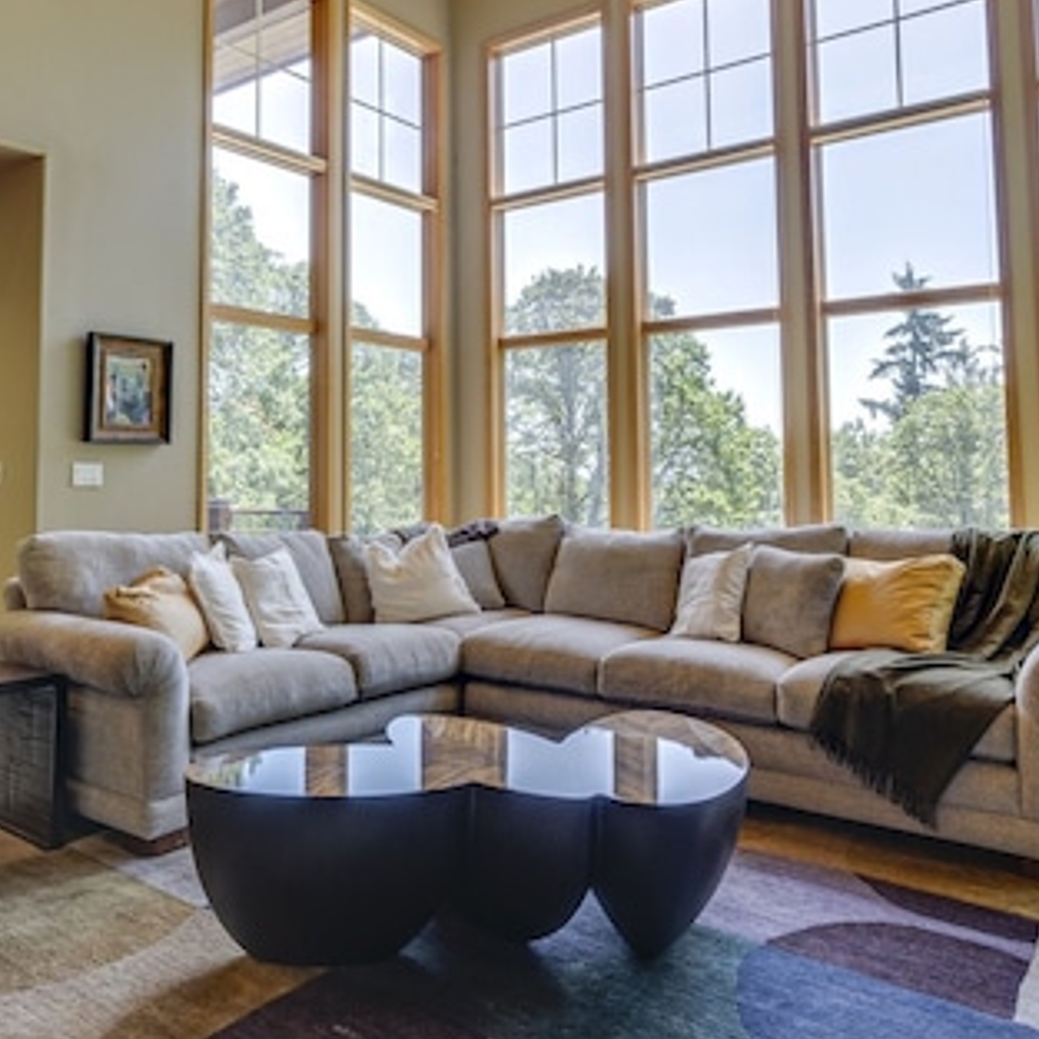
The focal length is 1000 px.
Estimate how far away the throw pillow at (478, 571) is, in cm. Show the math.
Edges: (467, 542), (488, 611)
Physical size ≈ 34.7 cm
Size in pixels = sqrt((488 - 467)^2 + (611 - 542)^2) = 72 px
Distance from the camera = focal length * physical size / size in pixels = 1000 * 34.7 / 72 = 481.9 cm
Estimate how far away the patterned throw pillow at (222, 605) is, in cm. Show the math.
Edges: (202, 551), (242, 652)
Physical size ≈ 39.8 cm
Size in pixels = sqrt((242 - 202)^2 + (652 - 551)^2) = 109 px
Distance from the camera = focal length * physical size / size in pixels = 1000 * 39.8 / 109 = 365.1 cm
